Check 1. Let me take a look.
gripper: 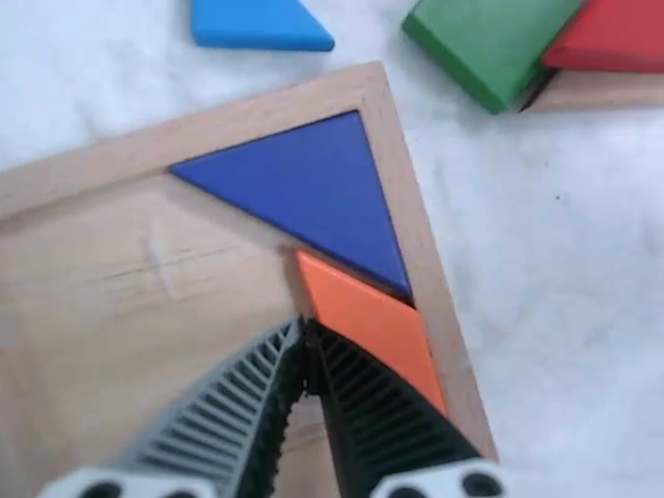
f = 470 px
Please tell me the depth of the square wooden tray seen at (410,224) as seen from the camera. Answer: 12.1 centimetres
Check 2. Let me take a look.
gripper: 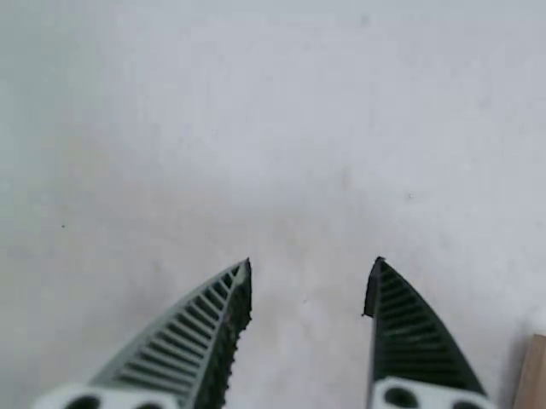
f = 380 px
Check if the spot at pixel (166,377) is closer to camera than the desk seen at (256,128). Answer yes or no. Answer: yes
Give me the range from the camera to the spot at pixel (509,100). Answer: 17.8 centimetres
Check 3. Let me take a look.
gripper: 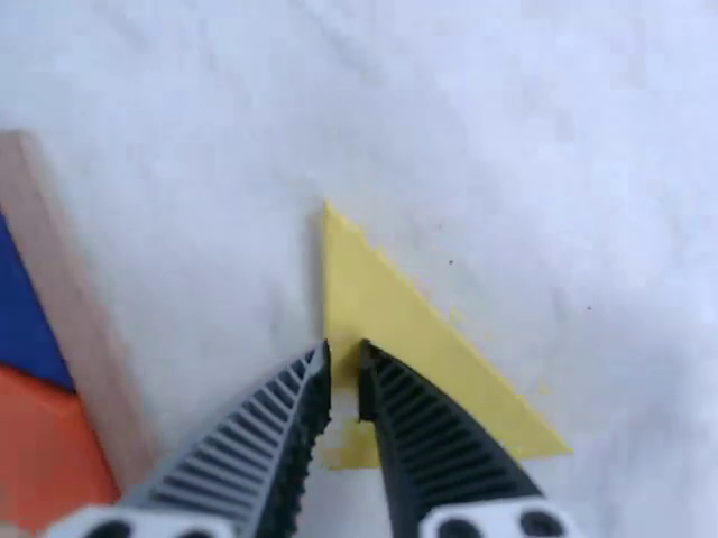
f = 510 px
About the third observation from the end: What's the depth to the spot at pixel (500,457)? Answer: 13.6 centimetres
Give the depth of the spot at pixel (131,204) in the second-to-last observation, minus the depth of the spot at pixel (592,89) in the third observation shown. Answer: 3.1 centimetres
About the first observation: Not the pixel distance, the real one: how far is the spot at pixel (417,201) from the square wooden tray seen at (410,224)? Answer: 0.6 centimetres
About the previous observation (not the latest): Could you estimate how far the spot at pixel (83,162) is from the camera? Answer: 15.8 centimetres
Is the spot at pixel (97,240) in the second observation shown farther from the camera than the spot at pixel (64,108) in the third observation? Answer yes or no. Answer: yes
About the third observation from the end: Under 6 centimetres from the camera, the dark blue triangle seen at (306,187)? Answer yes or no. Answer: no
